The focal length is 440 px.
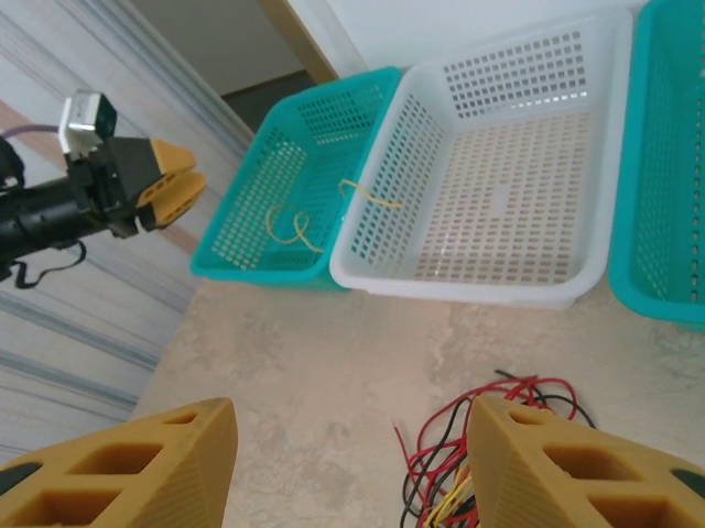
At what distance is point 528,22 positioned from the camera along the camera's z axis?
0.565 metres

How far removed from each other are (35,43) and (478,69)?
635mm

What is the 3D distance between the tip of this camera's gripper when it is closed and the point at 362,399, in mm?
412

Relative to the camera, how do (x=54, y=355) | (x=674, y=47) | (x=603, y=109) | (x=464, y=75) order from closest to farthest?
(x=674, y=47) → (x=603, y=109) → (x=464, y=75) → (x=54, y=355)

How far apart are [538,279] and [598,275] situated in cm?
12.9

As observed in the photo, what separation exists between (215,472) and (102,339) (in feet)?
2.478

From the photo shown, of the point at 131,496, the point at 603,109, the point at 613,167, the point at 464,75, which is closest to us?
the point at 131,496

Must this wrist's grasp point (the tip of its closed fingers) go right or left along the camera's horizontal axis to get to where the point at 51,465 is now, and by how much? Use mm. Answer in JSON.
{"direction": "left", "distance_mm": 45}

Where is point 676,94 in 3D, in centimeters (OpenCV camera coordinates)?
(34.3, -17.6, 45.1)

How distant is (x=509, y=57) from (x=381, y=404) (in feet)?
1.441

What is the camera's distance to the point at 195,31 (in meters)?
2.830

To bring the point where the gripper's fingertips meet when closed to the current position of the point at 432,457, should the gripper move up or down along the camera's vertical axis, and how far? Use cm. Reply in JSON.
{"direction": "down", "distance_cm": 15.1}

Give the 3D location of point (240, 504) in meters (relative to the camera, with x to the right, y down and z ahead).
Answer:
(-0.127, 0.284, 0.503)

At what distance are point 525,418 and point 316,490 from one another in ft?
1.450

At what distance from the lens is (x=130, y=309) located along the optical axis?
758 millimetres

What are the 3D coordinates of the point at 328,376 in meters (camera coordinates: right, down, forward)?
(-0.026, 0.141, 0.529)

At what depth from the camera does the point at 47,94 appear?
2.123 ft

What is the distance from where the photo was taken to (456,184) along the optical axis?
0.569 m

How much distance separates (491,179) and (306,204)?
0.310 meters

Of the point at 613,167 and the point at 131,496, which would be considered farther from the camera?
the point at 613,167

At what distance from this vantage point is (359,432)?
46.9 cm

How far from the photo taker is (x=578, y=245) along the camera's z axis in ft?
1.433

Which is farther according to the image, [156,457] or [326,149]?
[326,149]

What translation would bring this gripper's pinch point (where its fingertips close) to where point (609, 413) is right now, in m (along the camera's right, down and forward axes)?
(0.215, 0.092, 0.263)

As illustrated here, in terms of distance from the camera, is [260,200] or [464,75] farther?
[260,200]

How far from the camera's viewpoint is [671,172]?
41.0 cm

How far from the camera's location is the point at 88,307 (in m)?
0.705
